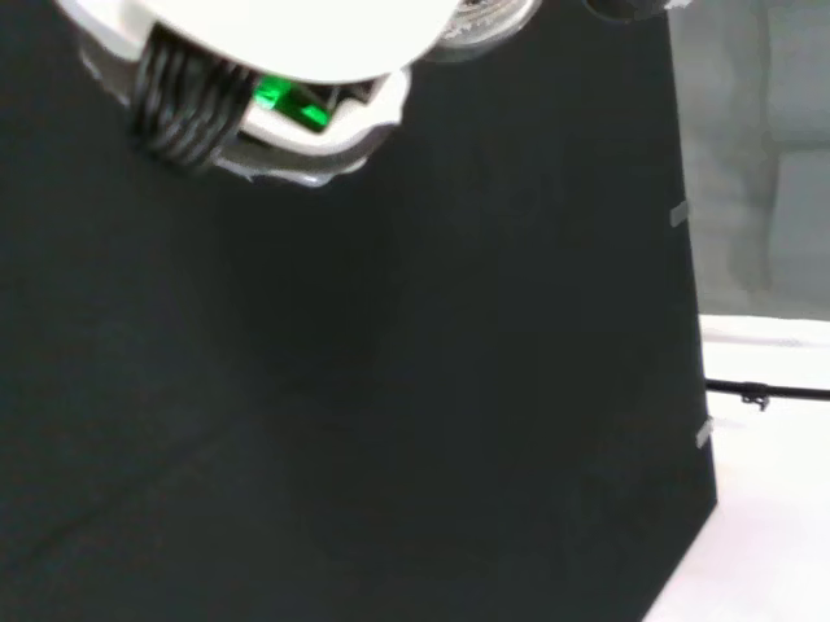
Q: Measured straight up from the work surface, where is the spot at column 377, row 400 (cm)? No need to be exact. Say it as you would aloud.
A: zero centimetres
